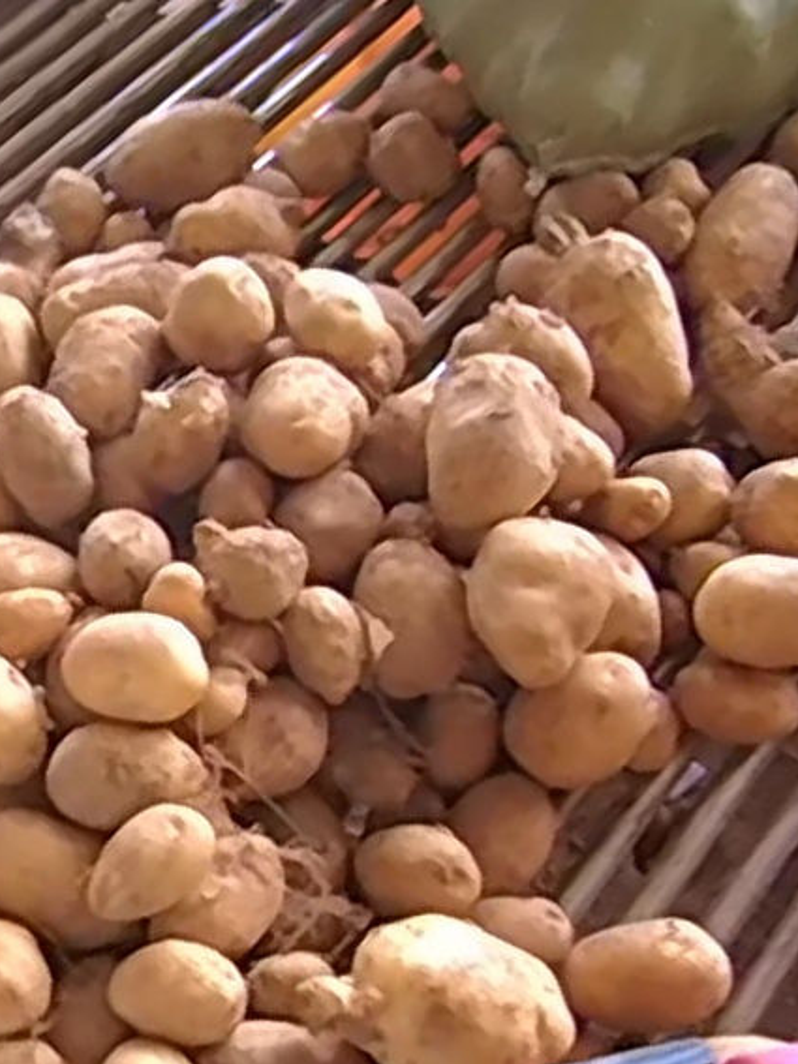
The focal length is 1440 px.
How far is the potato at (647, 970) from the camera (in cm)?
68.4
